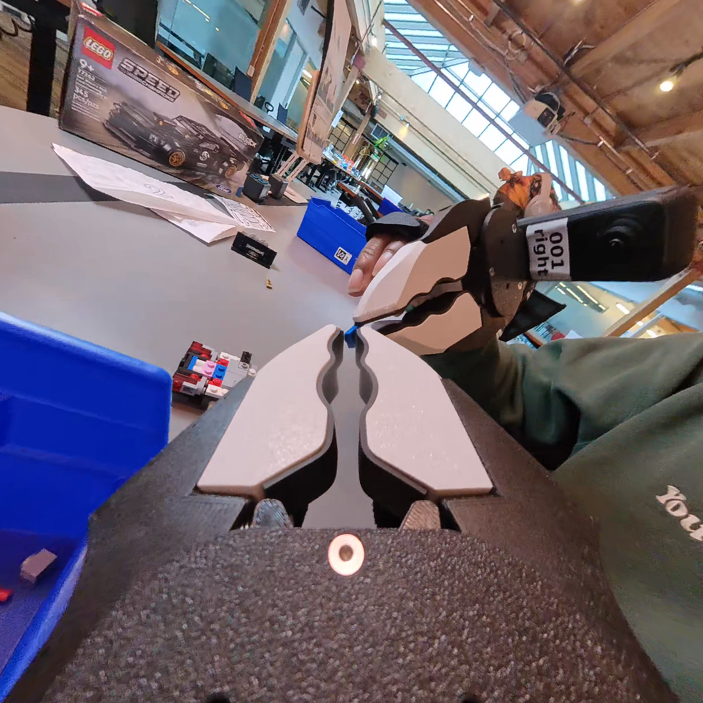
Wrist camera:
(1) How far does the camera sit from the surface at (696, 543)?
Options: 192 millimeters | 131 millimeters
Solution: 192 millimeters
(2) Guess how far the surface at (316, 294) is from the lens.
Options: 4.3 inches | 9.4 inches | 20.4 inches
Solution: 20.4 inches
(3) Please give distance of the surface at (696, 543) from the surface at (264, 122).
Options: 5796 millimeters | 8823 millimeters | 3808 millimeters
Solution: 3808 millimeters
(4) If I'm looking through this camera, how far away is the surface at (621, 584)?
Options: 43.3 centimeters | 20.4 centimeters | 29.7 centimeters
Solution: 20.4 centimeters
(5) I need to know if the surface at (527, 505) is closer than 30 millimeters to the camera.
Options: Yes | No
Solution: No
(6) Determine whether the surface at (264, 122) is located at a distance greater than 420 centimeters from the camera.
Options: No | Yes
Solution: No
